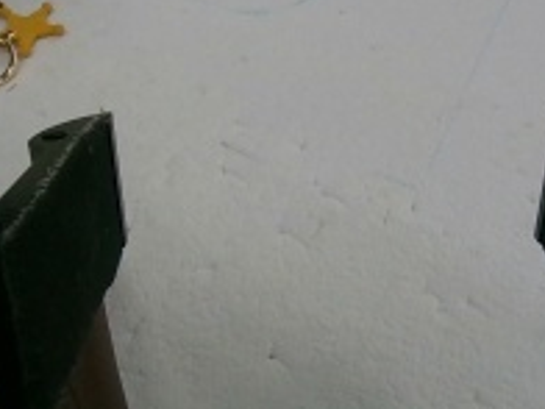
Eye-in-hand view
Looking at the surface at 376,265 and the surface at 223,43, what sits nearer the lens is the surface at 376,265.
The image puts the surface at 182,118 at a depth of 210 mm.
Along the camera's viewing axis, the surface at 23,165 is 197 mm out.
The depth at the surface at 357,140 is 202 mm.
